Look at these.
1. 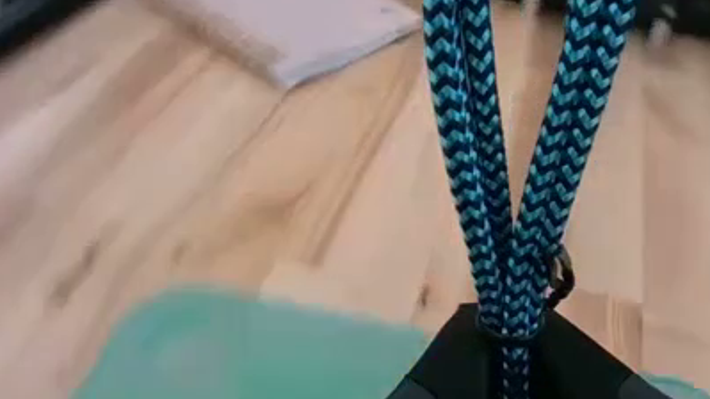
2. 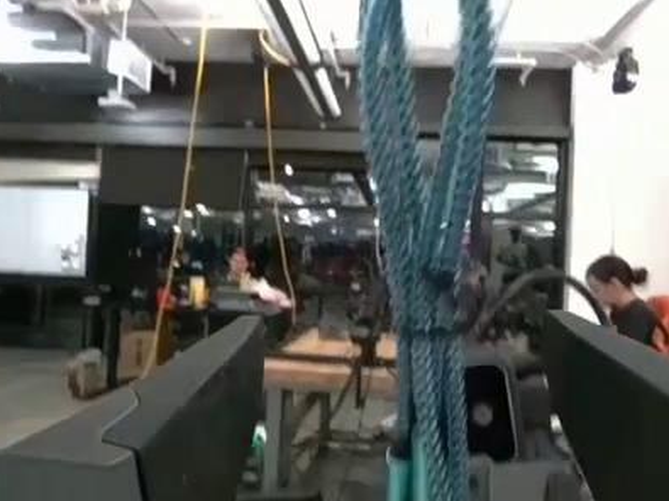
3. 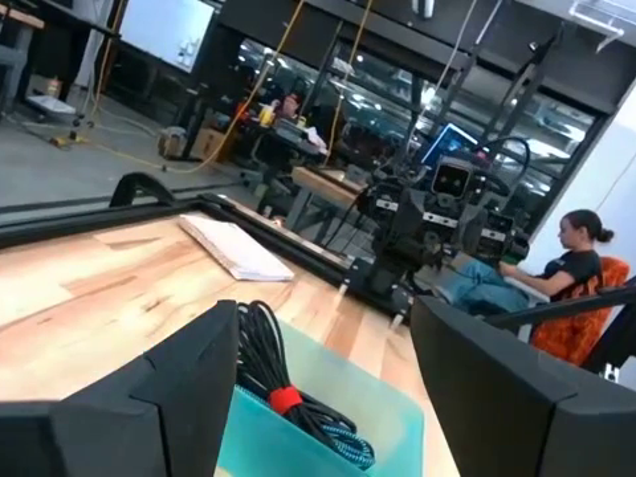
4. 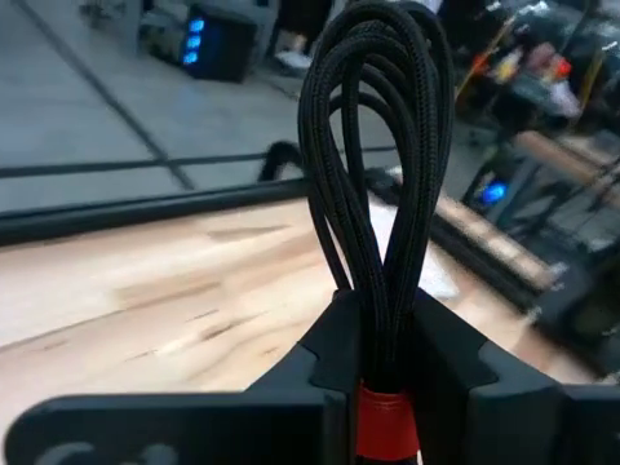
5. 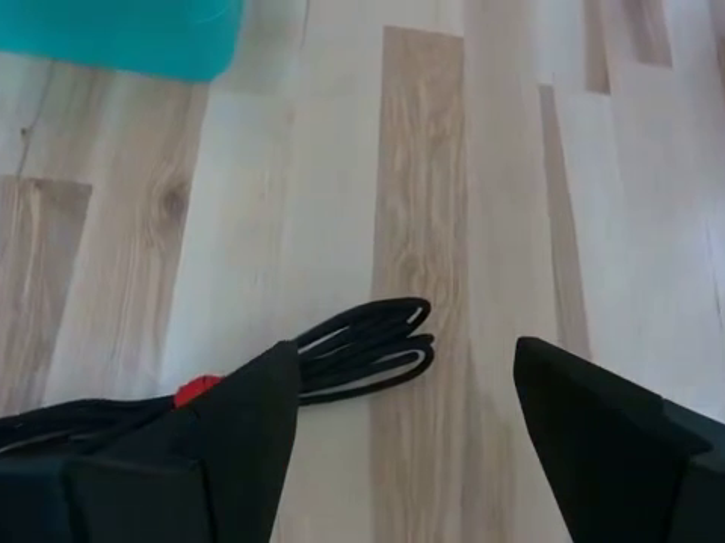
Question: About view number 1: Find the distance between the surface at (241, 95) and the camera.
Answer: Roughly 377 millimeters.

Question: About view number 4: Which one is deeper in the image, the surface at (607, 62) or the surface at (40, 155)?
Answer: Looks like the surface at (607, 62).

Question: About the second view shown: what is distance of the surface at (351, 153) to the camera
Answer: That's 4972 millimeters.

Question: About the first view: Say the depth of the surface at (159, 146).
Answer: 340 millimeters from the camera.

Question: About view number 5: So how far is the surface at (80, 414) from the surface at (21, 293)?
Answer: Close to 62 millimeters.

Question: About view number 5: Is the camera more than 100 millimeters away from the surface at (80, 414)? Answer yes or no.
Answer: yes

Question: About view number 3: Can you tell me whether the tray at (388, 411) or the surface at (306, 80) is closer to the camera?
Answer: The tray at (388, 411).

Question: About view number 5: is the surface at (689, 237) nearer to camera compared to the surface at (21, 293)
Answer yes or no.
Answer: no

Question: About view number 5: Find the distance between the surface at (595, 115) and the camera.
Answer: Somewhere near 274 millimeters.

